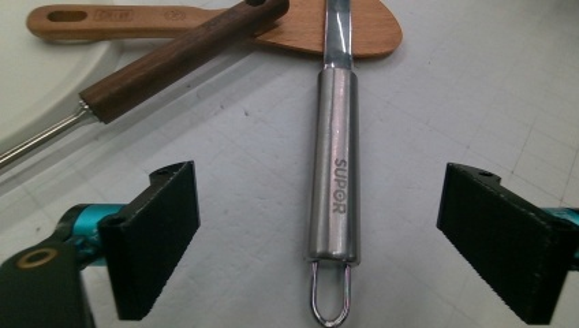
Query: What's the as-the-crow-flies distance from the dark wood handle at (178,58) to pixel (381,115)? [cm]
Result: 11.1cm
Query: How far is pixel (38,118) away from pixel (303,38)? [cm]
Result: 14.5cm
Query: How far apart, point to point, are pixel (436,108) and pixel (292,176)? [cm]
Result: 9.6cm
